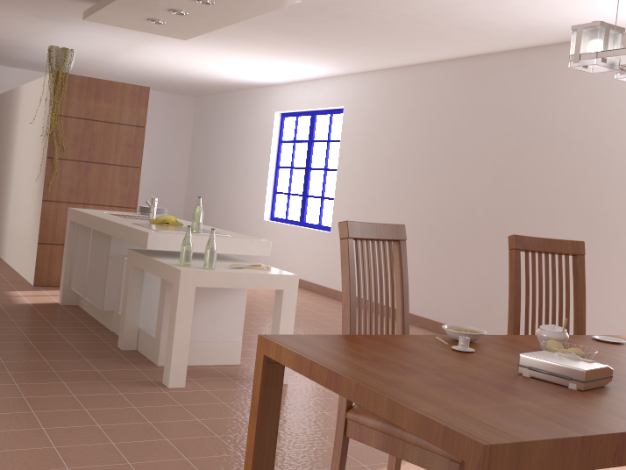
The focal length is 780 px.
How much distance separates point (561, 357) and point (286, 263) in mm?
7722

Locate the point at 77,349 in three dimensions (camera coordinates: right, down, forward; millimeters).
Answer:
(-1480, 717, 4932)

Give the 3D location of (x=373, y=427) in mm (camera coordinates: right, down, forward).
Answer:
(182, 572, 2349)

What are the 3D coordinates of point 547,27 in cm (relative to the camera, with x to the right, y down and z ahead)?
(169, -149, 552)

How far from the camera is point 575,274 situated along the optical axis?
3.06m

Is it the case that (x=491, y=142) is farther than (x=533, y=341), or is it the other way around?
(x=491, y=142)

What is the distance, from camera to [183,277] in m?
4.25

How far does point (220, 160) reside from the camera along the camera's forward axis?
11.7m

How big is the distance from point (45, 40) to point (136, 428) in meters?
6.23

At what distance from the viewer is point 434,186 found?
7.23 meters

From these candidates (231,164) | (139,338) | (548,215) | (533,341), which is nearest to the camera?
(533,341)

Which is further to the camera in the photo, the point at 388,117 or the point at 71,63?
the point at 388,117

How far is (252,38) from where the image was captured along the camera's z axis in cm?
710

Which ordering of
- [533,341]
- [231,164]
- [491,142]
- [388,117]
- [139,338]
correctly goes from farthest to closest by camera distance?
[231,164] → [388,117] → [491,142] → [139,338] → [533,341]

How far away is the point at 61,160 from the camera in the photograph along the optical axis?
7.24 metres

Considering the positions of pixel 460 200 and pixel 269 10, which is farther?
pixel 460 200

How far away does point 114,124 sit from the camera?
24.4ft

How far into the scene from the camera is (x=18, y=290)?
22.7 feet

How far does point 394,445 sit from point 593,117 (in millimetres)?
4098

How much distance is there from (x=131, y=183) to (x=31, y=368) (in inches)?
137

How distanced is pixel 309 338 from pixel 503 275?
4504mm

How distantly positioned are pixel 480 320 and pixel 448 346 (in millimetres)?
4469

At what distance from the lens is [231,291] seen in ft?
16.1
